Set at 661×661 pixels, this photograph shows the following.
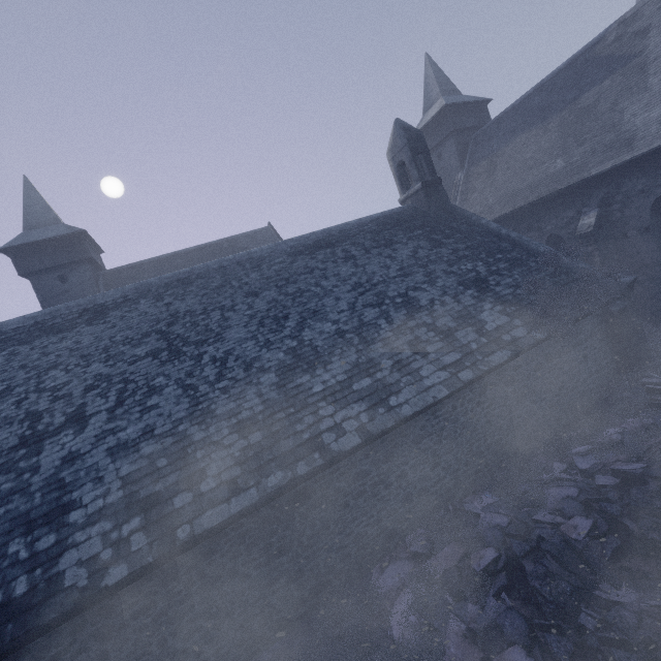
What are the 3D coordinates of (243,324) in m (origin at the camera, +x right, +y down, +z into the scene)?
(-2.71, -0.18, 10.27)

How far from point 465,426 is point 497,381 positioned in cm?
163

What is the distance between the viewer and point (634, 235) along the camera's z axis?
1385 centimetres

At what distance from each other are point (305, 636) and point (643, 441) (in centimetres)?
897

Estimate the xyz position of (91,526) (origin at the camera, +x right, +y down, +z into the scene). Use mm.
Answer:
(-4553, 3727, 6293)

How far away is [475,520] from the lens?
770 centimetres

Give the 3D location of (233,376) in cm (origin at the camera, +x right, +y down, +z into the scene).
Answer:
(-257, 122, 880)

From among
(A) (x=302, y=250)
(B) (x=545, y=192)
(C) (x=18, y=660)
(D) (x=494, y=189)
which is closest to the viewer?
(C) (x=18, y=660)

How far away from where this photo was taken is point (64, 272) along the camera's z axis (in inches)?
796

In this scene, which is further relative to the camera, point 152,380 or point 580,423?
point 580,423

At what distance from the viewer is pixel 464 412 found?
346 inches

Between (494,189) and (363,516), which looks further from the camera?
(494,189)

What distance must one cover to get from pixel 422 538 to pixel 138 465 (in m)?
6.55

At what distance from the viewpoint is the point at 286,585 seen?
6879 millimetres

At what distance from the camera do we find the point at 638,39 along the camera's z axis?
13.8 m

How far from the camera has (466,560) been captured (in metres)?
6.41

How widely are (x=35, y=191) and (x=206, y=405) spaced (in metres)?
23.1

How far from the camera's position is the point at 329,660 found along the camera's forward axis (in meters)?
6.03

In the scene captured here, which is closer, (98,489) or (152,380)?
(98,489)

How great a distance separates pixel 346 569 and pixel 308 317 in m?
6.59

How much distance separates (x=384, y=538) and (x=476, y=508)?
2.31 meters

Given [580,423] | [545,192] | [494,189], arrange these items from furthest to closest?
[494,189]
[545,192]
[580,423]

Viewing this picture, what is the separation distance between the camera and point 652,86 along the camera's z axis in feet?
42.2
